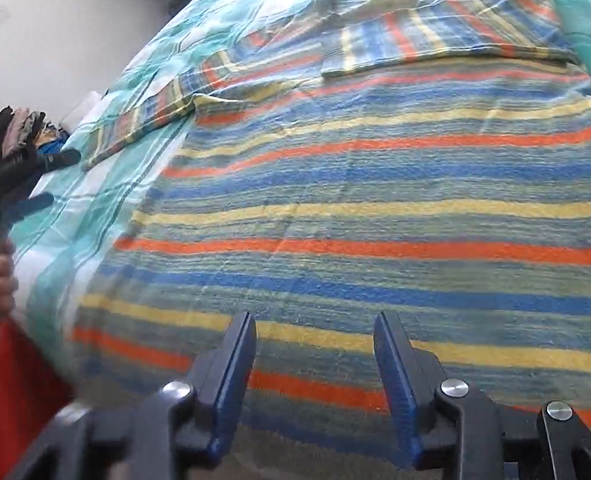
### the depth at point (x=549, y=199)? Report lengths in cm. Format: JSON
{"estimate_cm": 16.0}

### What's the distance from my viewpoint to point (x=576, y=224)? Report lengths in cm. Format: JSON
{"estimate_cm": 14.6}

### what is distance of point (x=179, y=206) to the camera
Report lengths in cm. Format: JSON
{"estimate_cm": 27.7}

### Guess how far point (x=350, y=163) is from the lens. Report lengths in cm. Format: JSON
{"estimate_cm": 22.4}

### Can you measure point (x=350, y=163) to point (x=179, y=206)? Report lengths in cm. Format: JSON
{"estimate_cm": 13.9}

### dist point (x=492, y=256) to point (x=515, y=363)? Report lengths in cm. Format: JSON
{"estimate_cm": 5.4}

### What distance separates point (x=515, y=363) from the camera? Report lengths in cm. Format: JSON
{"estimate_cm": 12.6}

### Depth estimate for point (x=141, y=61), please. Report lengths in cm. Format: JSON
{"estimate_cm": 64.5}

